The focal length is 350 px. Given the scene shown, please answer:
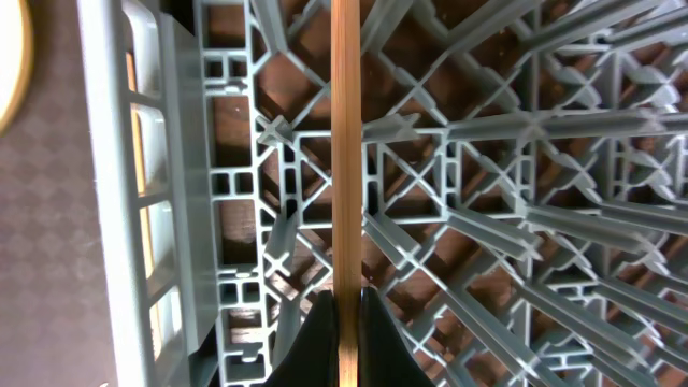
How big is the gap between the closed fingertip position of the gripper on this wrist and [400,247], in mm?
70

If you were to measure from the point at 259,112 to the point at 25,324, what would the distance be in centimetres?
19.6

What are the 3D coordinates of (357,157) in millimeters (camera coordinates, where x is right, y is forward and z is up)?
(4, 90, 9)

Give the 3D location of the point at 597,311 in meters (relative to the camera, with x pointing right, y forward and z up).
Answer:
(0.176, 0.237, -0.082)

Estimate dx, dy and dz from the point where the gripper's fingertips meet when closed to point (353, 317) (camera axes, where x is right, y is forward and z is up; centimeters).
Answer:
(0.4, -0.1, 0.1)

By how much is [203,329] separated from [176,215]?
64 mm

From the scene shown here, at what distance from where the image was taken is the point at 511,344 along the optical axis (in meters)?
0.161

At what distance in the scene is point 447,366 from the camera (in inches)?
9.12

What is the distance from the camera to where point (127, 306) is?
0.402 feet

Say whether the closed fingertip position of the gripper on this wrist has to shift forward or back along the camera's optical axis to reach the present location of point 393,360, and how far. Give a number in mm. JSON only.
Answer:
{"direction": "back", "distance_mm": 36}

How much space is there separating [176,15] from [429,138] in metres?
0.161

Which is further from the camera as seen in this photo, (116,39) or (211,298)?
(211,298)

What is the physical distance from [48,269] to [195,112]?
0.139 meters

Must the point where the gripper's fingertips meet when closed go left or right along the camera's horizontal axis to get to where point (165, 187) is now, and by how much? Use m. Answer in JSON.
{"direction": "left", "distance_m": 0.076}

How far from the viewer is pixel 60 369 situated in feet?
0.719

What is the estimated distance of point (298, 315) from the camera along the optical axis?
206mm

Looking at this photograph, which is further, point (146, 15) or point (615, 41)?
point (615, 41)

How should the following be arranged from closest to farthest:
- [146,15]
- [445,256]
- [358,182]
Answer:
[358,182]
[146,15]
[445,256]

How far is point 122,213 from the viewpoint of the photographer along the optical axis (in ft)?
0.393

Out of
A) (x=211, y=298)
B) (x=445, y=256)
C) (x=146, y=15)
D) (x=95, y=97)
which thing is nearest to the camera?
(x=95, y=97)

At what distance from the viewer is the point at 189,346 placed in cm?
16.8

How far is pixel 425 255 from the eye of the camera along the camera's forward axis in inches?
8.27

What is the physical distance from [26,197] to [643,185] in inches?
15.55

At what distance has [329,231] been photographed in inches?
8.37

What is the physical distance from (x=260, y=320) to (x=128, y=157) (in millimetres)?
135

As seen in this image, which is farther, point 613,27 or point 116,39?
point 613,27

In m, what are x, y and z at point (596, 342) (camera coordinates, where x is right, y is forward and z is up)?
(0.132, 0.178, -0.078)
